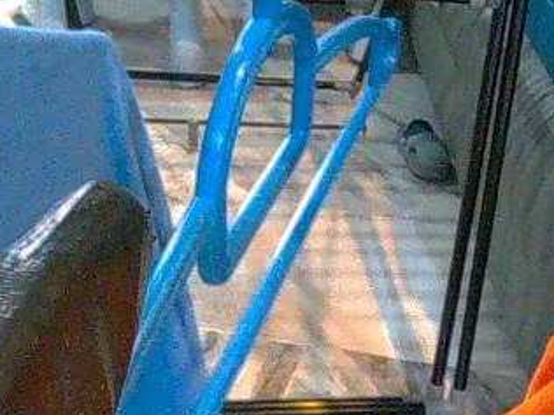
<question>which one closer to camera, the spot at [363, 263] or the spot at [125, 340]?</question>
<answer>The spot at [125, 340], I think.</answer>
<question>nearer the camera? the spot at [523, 326] or the spot at [85, 37]</question>
<answer>The spot at [85, 37] is closer to the camera.</answer>
<question>Kindly provide the distance between the spot at [523, 326] and the spot at [132, 242].</question>
<answer>About 88.7 cm, straight-line.</answer>
<question>Measure how far the spot at [325, 316] and the spot at [85, 37] are from each other.</question>
<answer>About 82.1 cm, straight-line.</answer>
<question>closer one? the spot at [325, 316] / the spot at [132, 242]</question>
<answer>The closer one is the spot at [132, 242].</answer>
<question>Let me know the depth of the spot at [386, 317].</question>
<answer>About 110.1 cm.</answer>
